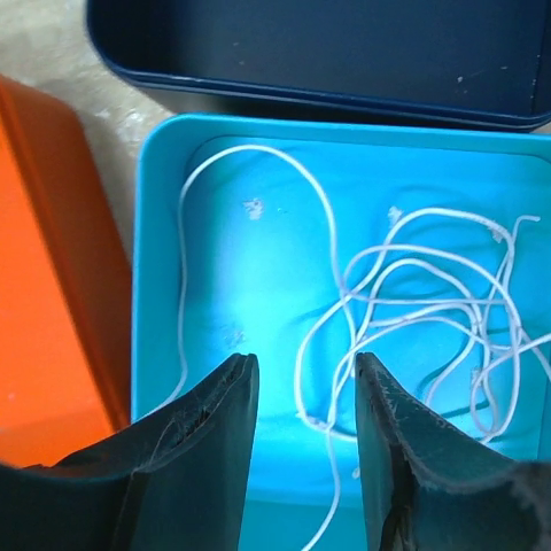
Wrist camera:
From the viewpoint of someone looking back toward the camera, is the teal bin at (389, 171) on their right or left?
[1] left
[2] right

[1]

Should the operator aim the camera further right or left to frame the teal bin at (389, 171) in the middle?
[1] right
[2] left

[1]

